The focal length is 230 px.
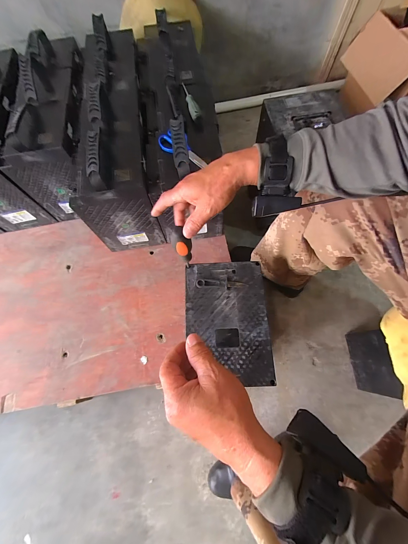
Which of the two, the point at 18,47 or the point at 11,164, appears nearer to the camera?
the point at 11,164

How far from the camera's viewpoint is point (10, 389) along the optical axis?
1.939 feet

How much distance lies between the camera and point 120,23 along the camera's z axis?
72.0 centimetres

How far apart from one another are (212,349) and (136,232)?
380mm

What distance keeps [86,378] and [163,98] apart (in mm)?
755

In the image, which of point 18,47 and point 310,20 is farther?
point 310,20

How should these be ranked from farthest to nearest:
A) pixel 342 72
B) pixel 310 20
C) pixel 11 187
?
pixel 342 72, pixel 310 20, pixel 11 187

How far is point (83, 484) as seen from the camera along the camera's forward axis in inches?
24.01

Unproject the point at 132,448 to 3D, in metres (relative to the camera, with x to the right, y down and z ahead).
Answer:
(-0.196, 0.485, 0.628)

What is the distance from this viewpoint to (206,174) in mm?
325

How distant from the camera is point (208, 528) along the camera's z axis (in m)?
0.57

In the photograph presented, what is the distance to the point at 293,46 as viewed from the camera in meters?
0.93

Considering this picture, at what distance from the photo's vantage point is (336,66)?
39.02 inches

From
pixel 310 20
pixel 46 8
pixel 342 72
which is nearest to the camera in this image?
pixel 46 8

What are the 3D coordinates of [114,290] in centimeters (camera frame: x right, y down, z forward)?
(-26.8, 5.6, 68.0)

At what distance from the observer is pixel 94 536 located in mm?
574

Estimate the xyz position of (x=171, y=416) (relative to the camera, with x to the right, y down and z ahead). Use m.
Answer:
(-0.031, 0.140, 0.222)

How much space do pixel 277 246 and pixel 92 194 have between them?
42.6cm

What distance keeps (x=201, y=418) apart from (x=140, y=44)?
97.4cm

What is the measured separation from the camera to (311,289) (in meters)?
0.77

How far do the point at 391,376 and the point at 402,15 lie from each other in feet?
3.59

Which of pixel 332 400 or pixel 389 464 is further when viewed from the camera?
pixel 332 400

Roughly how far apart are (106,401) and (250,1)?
4.508 feet
